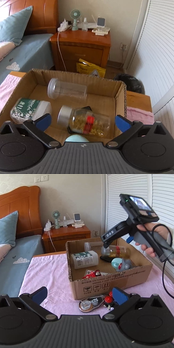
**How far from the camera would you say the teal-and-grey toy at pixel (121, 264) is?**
29.6 cm

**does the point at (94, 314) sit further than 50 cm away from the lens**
no

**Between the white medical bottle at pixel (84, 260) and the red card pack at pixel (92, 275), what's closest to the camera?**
the red card pack

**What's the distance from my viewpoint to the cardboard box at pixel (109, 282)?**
24.3 cm

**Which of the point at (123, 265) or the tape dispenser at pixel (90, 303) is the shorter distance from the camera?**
the tape dispenser at pixel (90, 303)

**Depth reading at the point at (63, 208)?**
110.1 cm

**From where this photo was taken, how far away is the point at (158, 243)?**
17.0 cm

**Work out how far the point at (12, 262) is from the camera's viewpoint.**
54.6 cm

